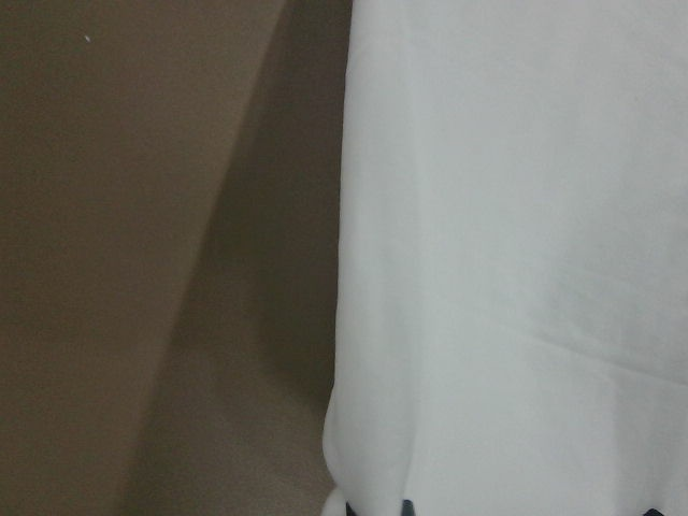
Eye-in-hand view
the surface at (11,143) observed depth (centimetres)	18
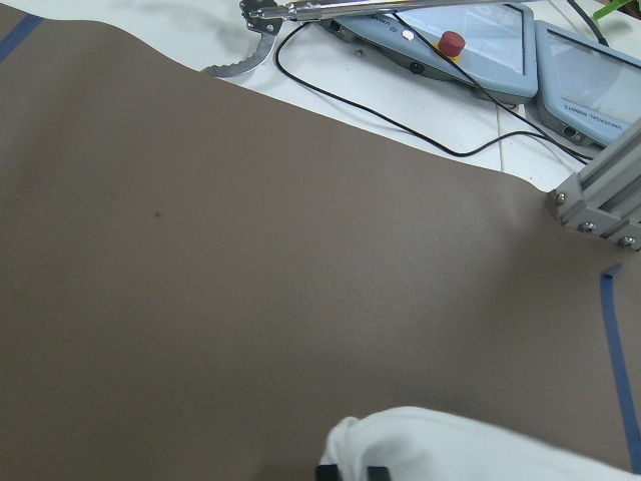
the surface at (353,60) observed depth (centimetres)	54
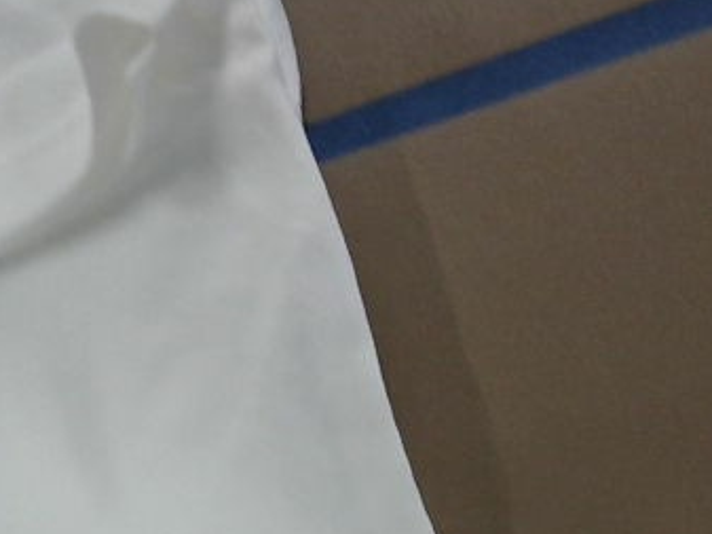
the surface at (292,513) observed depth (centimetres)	23
